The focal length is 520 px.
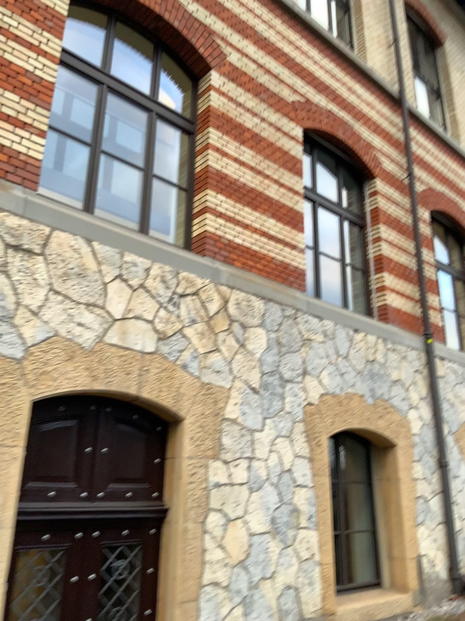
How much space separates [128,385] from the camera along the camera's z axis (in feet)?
13.5

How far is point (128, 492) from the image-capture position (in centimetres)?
420

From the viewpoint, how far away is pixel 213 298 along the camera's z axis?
16.3 feet

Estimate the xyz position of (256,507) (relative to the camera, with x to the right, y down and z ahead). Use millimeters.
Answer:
(230, 1848, 4695)

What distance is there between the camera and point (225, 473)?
4.55 m

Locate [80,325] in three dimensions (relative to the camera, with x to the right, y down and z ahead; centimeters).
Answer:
(-117, 16, 397)

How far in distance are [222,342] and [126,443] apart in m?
1.29

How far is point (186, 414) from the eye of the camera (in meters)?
4.45

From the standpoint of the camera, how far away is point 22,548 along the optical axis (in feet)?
11.6

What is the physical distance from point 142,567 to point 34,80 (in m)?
4.12

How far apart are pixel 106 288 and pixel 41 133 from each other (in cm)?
142

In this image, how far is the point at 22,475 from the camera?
3604mm

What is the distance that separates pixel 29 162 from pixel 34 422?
2.06 metres

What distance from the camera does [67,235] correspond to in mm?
4070

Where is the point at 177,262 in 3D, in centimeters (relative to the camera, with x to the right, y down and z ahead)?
(-51, -39, 480)

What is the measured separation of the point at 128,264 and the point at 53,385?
1.22 meters

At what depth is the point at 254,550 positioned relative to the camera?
456 cm
